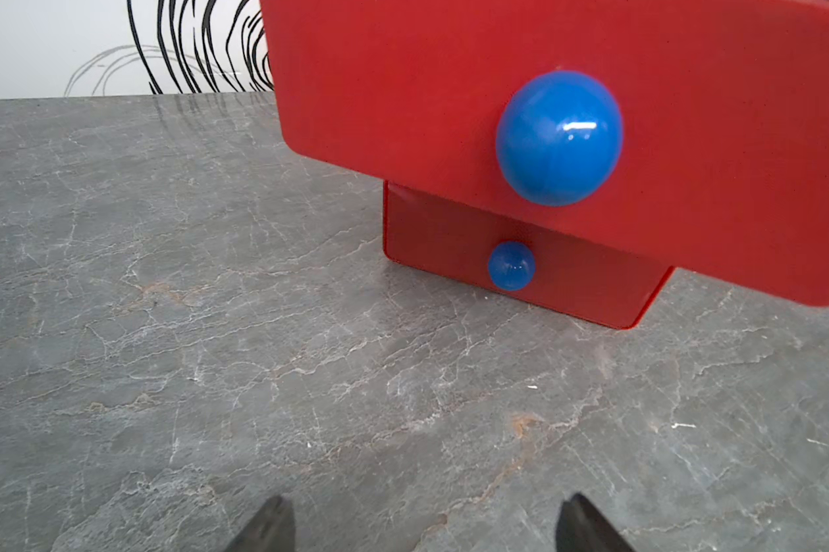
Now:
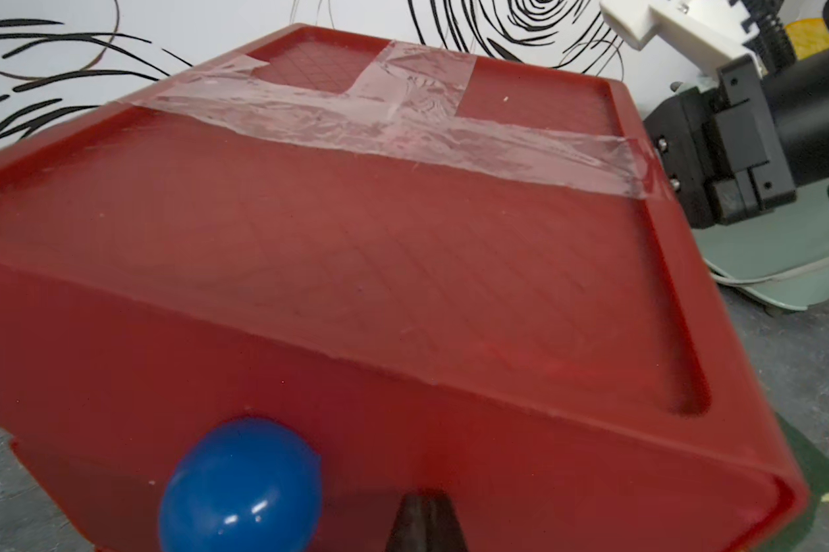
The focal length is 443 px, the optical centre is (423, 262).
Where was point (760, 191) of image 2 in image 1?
moved
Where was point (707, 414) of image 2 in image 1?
moved
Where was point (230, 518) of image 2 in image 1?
moved
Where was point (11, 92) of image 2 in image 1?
out of view
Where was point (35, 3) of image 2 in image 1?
out of view
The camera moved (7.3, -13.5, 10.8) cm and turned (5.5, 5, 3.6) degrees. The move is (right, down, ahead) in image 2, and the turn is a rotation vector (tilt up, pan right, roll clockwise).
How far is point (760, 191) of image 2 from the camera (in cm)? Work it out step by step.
Match in image 1: it moved, so can't triangulate
Estimated depth ≈ 20.0 cm
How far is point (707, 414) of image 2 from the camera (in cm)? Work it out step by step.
Match in image 1: it moved, so can't triangulate
Estimated depth ≈ 7.4 cm
